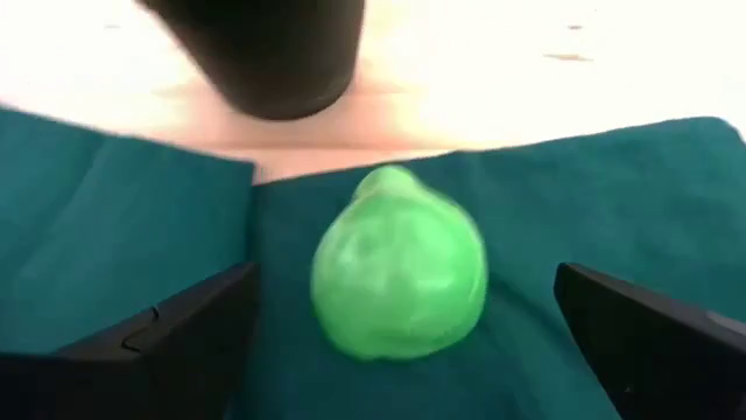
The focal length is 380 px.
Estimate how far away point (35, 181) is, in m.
0.146
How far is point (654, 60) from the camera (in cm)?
17.4
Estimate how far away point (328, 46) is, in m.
0.128
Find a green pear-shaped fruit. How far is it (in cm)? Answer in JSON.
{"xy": [400, 260], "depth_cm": 9.8}
